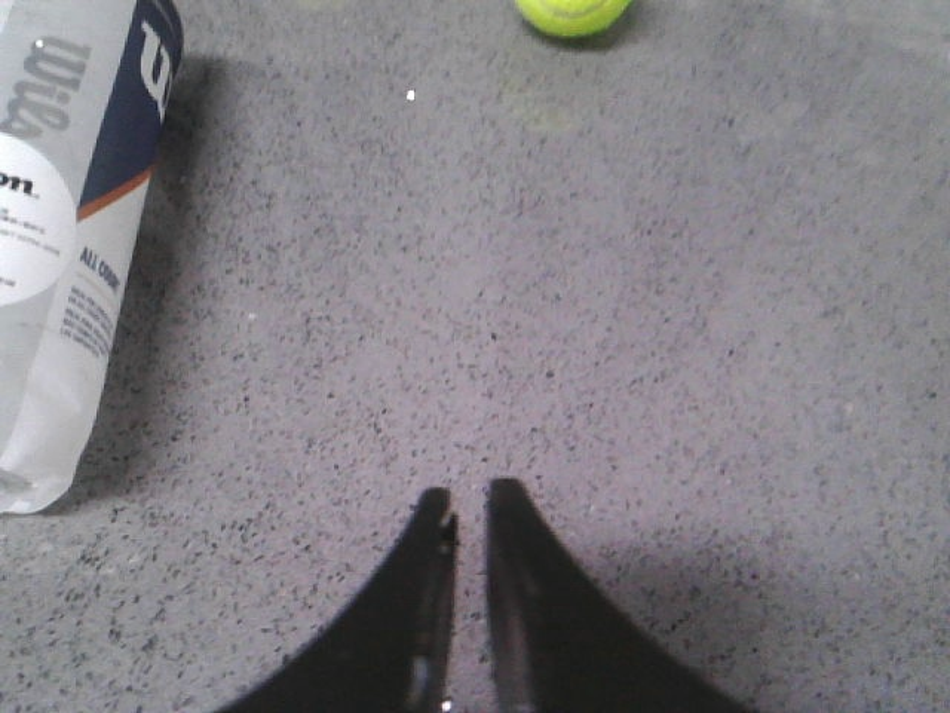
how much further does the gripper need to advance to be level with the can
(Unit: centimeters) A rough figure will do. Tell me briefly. Something like 18 cm.
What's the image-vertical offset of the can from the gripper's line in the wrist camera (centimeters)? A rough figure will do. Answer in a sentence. The can is 7 cm up.
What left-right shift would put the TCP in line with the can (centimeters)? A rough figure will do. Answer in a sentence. My estimate is 14 cm left.
